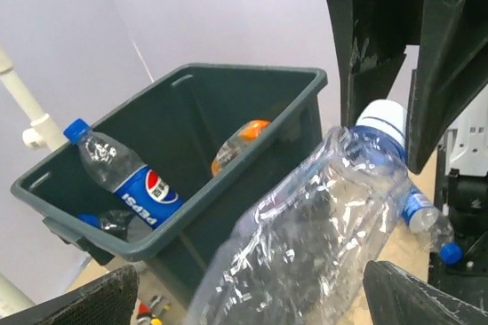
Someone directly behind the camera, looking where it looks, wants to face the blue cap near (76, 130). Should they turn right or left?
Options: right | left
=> left
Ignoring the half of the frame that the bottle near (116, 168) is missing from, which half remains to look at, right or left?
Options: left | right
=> left
